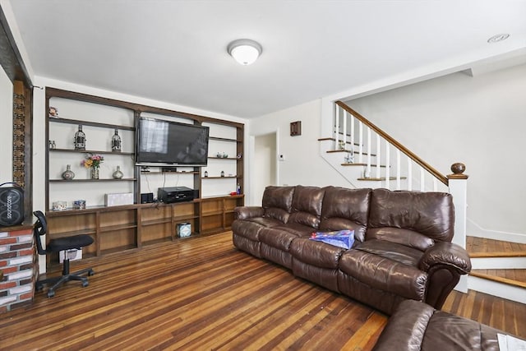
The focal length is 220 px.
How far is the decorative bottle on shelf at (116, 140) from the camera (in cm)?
348.8
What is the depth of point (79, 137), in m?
3.17
